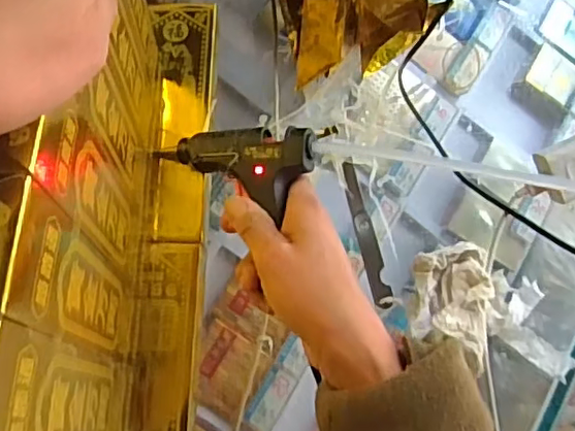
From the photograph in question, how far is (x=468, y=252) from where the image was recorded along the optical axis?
0.45m

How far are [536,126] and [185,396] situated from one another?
482 millimetres

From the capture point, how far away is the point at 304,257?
0.34m

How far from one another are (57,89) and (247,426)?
0.47m

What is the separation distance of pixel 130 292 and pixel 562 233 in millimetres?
501

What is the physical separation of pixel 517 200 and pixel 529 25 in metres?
0.20

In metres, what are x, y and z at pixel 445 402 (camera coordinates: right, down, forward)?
(0.074, 0.085, 0.308)

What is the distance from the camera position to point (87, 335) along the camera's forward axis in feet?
0.87

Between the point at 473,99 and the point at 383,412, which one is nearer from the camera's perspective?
the point at 383,412

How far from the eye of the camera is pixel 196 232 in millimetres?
427

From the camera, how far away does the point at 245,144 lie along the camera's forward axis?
39.9 centimetres

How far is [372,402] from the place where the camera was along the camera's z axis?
311 millimetres

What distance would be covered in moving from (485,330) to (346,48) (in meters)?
0.23

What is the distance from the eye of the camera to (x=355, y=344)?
327mm

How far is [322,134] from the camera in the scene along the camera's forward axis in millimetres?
474

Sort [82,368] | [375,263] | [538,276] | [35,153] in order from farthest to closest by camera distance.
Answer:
[538,276] → [375,263] → [82,368] → [35,153]

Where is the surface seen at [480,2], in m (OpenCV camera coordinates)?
(0.218, -0.243, 0.653)

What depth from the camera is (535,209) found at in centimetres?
66.2

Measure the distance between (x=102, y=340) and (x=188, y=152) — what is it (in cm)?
16.4

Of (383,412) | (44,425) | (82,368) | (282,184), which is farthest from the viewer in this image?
(282,184)

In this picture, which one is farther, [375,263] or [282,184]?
[375,263]

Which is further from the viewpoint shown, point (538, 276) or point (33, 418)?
point (538, 276)

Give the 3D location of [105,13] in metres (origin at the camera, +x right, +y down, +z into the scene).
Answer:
(-0.063, -0.070, 0.195)
